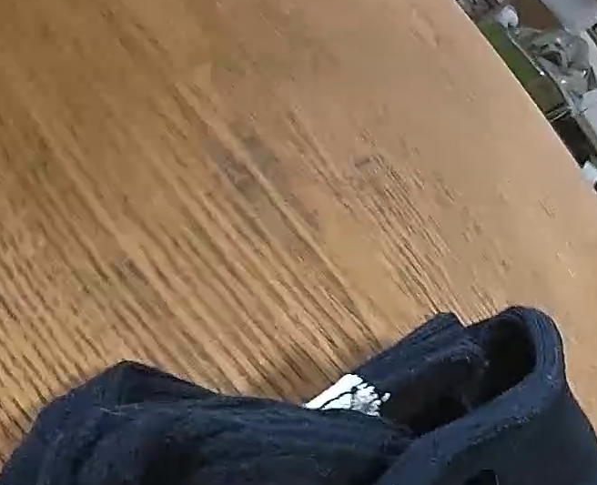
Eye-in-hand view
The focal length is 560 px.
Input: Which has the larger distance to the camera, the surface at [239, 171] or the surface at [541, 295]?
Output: That would be the surface at [541, 295].
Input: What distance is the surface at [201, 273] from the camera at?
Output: Somewhere near 17.2 centimeters.
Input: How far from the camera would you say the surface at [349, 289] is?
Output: Its depth is about 21.1 centimeters.
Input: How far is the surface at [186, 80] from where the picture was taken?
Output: Maybe 21.6 centimeters.
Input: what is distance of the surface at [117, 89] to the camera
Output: The camera is 19.0 centimeters from the surface at [117, 89].
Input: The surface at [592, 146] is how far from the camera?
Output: It's roughly 201.2 centimeters from the lens.
